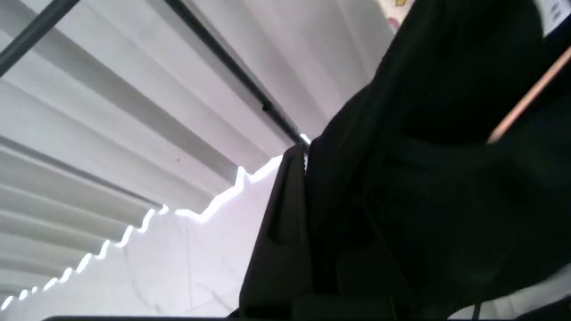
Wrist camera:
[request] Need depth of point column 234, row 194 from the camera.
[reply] roughly 5.1 feet
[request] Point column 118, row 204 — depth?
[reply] roughly 5.3 feet
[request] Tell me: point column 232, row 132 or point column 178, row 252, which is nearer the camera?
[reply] point column 232, row 132
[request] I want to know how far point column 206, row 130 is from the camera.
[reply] roughly 4.0 feet
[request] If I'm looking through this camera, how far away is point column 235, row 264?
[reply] roughly 4.5 feet
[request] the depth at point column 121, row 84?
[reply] roughly 3.3 feet
